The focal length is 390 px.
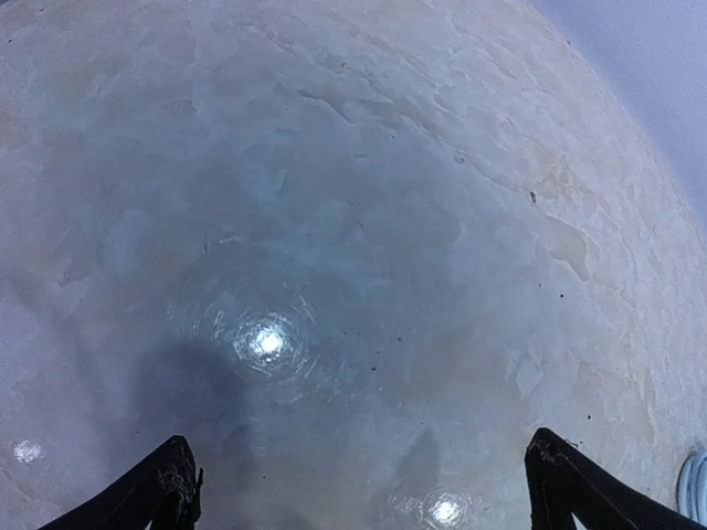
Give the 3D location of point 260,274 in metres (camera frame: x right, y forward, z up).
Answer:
(-0.035, 0.141, -0.003)

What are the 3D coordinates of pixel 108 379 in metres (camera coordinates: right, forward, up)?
(-0.086, 0.114, -0.040)

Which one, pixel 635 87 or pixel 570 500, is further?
pixel 635 87

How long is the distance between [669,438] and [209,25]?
38.0 centimetres

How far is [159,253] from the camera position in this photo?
0.430ft

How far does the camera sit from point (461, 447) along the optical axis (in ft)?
0.477

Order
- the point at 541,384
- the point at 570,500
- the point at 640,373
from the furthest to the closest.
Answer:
the point at 640,373
the point at 541,384
the point at 570,500

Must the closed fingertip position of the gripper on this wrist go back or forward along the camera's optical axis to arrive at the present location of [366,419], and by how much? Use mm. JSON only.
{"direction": "forward", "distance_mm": 43}

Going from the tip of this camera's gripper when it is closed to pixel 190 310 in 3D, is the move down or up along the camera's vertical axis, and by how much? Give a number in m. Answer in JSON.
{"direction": "up", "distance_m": 0.035}

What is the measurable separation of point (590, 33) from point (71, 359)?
17.44 inches

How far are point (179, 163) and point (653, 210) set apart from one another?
31.8 cm

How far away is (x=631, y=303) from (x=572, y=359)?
7.2 cm

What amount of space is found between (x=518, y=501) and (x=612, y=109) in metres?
0.301

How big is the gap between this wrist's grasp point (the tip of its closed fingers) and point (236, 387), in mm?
54

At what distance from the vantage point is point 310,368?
137 mm

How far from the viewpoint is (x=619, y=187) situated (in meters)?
0.230

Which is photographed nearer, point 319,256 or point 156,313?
point 156,313

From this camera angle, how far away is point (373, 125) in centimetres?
17.5

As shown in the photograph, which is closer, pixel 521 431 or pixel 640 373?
pixel 521 431

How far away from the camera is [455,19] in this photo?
223 mm

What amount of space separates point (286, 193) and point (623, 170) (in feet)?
0.812

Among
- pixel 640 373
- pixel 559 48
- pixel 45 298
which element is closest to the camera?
pixel 45 298

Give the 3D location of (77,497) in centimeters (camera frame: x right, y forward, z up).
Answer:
(-9.9, 9.7, -8.3)

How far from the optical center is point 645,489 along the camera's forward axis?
0.171 m

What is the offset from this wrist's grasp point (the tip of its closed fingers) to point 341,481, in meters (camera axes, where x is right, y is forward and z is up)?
(-0.006, 0.034, -0.029)

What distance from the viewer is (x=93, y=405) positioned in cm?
10.9

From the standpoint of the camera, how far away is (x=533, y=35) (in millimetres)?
251
